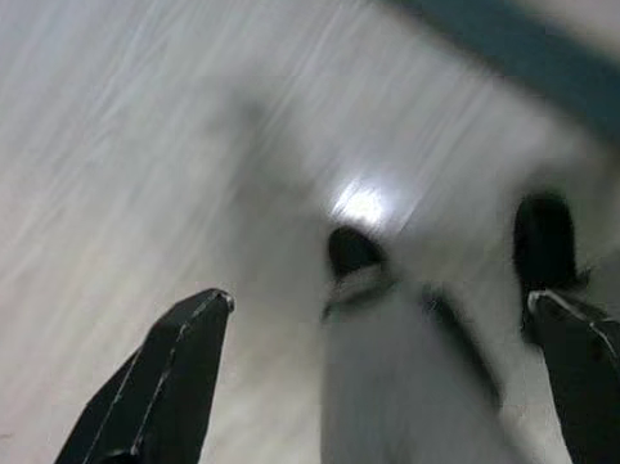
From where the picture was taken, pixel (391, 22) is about 571 mm away.
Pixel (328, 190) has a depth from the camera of 604 mm.
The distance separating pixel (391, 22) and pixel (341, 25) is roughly 56 mm.
